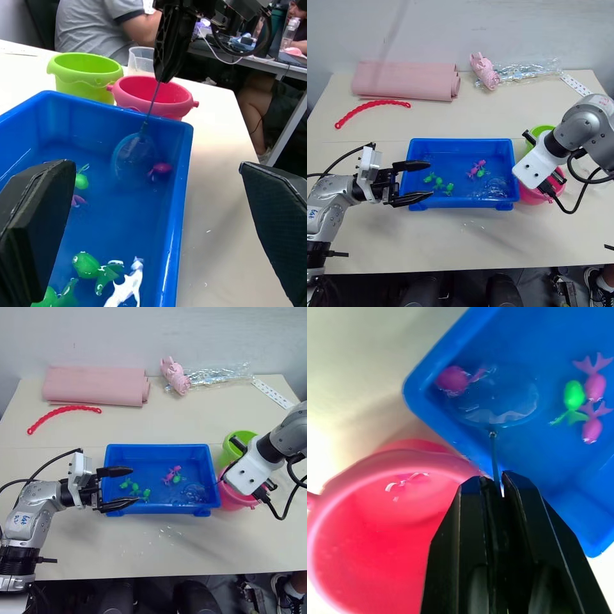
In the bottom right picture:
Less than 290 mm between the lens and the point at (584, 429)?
yes
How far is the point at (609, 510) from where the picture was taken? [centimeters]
Maybe 20.4 cm.
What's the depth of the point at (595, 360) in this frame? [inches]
Maybe 8.0 in.
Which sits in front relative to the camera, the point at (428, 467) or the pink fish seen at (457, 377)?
The point at (428, 467) is nearer the lens.
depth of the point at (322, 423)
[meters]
Roughly 0.194 m from the viewpoint.
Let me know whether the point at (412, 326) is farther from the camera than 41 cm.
no
